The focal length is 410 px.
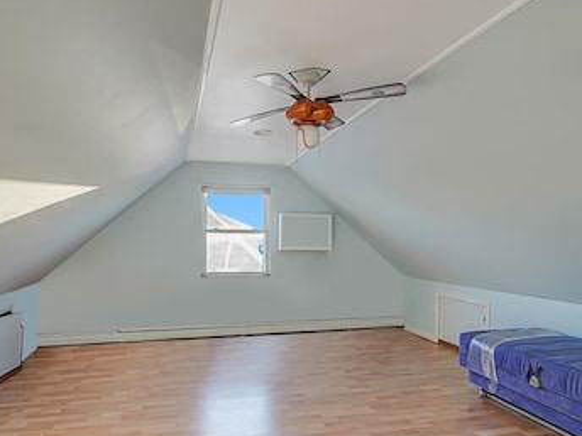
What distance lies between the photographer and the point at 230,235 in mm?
5473

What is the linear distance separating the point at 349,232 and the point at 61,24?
5123mm

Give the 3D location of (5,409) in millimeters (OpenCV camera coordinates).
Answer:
(-2195, 1477, 2820)

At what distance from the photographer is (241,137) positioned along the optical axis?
160 inches

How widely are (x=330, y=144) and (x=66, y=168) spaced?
258 cm

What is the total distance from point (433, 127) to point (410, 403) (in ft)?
7.00

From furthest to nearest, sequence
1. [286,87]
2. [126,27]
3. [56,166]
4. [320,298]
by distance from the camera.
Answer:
[320,298] > [286,87] > [56,166] > [126,27]

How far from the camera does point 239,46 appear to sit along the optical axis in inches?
86.0

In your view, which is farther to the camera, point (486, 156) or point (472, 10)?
point (486, 156)

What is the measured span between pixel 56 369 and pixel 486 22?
14.5 feet

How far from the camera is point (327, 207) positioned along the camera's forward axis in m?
5.84

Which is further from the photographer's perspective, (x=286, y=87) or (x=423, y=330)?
(x=423, y=330)

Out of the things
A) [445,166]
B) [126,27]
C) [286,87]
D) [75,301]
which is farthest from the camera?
[75,301]

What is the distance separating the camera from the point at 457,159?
9.37 feet

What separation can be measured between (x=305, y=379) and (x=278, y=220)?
7.78 feet

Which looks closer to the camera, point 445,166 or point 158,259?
point 445,166

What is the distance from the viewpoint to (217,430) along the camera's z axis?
8.75ft

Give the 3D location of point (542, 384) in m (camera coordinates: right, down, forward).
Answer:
(1.67, 1.14, 2.81)

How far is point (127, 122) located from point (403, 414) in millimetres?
2780

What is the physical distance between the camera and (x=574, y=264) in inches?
121

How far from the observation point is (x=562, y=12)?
1.77 meters

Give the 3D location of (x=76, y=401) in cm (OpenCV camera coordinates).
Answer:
(-175, 150, 305)

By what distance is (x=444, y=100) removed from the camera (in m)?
2.54
